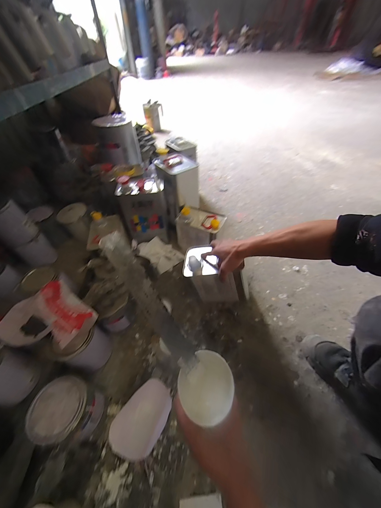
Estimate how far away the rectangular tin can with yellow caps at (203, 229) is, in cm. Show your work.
Edge pixels: (175, 220), (225, 220)
True size ≈ 20.6 cm
Apparent size = 225 - 175 = 50 px
Focal length ≈ 190 px
Distance = focal length × true size / apparent size = 190 × 20.6 / 50 = 78.3 cm
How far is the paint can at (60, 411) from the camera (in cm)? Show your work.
Edge pixels: (27, 411), (103, 411)
True size ≈ 17.0 cm
Apparent size = 103 - 27 = 76 px
Distance = focal length × true size / apparent size = 190 × 17.0 / 76 = 42.5 cm
